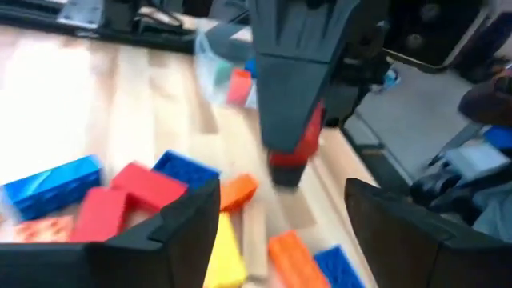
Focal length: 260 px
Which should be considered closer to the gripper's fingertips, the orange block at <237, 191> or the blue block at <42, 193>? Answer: the orange block
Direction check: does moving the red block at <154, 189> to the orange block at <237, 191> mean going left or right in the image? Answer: right
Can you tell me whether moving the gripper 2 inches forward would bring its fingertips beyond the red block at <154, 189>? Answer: no
